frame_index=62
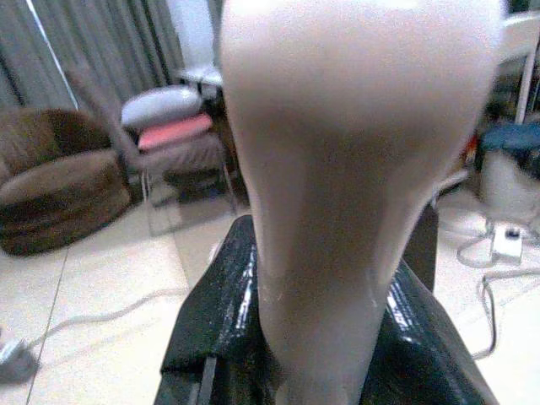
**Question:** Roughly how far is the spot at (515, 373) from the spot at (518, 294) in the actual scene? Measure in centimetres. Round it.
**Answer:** 25 cm.

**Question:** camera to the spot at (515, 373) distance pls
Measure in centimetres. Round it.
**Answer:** 82 cm.

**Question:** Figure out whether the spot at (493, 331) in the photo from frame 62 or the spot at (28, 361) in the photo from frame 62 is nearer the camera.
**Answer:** The spot at (493, 331) in the photo from frame 62.

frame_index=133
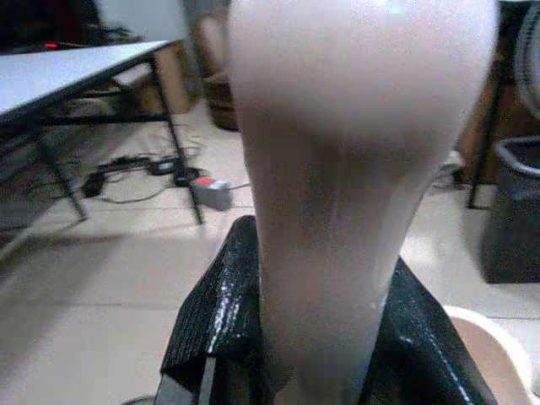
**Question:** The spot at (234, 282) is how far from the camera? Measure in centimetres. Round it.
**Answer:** 6 cm.

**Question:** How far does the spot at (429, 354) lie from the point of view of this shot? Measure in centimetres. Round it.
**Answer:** 5 cm.

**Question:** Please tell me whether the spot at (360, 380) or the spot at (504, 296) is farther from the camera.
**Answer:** The spot at (504, 296).

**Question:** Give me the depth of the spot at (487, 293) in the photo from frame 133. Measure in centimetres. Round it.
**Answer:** 92 cm.

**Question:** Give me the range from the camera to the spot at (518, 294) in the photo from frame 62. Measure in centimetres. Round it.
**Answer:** 99 cm.

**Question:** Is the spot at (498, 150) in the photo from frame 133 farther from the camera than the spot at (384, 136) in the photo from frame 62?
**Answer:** Yes.

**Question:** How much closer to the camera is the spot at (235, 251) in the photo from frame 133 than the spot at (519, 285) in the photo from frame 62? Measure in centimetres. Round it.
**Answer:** 95 cm.

